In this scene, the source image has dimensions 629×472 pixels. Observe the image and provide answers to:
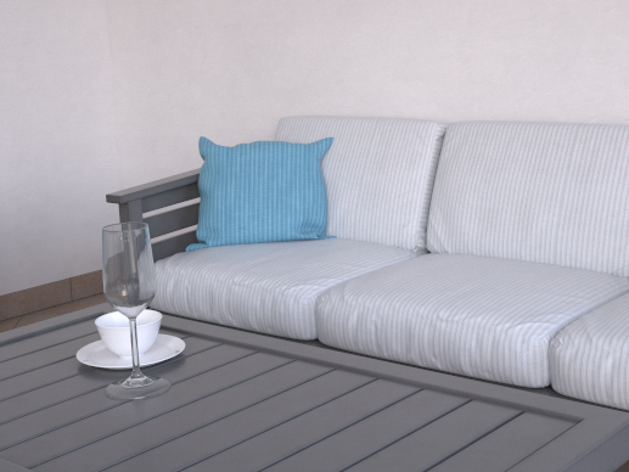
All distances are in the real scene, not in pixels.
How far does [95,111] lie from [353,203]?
1526mm

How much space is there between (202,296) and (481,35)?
3.74ft

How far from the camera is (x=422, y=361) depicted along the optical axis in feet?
8.44

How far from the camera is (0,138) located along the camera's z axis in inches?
159

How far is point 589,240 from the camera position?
2782mm

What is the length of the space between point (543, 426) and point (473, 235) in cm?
142

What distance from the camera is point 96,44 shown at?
4.32m

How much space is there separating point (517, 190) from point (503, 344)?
25.5 inches

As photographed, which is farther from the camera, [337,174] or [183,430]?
[337,174]

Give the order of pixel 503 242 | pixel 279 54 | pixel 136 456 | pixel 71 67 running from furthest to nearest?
pixel 71 67
pixel 279 54
pixel 503 242
pixel 136 456

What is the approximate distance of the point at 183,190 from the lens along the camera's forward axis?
3.38 meters

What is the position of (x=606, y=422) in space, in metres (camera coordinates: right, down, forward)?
(0.43, 0.27, 1.60)

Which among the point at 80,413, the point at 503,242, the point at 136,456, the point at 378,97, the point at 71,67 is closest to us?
the point at 136,456

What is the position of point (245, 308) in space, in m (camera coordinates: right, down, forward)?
(-0.19, 0.19, 2.93)

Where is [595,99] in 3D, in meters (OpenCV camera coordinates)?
(0.79, -0.39, 3.03)

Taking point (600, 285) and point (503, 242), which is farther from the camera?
point (503, 242)

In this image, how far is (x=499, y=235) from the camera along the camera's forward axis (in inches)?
116

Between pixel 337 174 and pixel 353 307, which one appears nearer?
pixel 353 307

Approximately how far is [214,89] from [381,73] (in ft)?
2.59

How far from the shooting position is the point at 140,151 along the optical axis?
437 cm

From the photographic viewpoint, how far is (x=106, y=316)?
207 centimetres

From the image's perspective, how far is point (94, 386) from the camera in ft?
6.22

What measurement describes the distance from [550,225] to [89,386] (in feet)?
4.66
